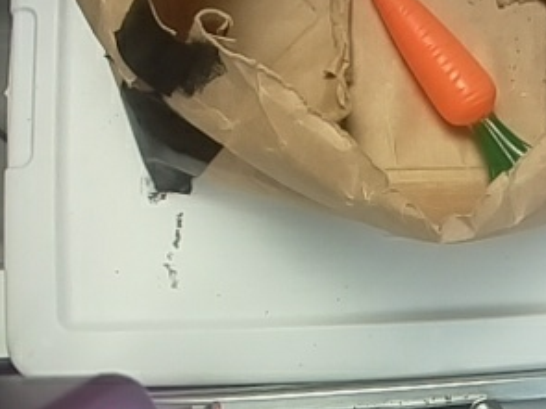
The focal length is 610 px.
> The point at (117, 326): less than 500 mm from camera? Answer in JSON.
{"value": true}
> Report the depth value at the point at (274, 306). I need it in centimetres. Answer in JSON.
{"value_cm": 29.6}
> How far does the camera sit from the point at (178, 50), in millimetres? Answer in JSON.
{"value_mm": 182}
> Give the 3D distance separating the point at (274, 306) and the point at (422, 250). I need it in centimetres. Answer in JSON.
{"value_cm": 7.6}
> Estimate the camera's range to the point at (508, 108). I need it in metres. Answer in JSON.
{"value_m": 0.287}
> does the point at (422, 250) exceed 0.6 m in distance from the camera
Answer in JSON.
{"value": false}
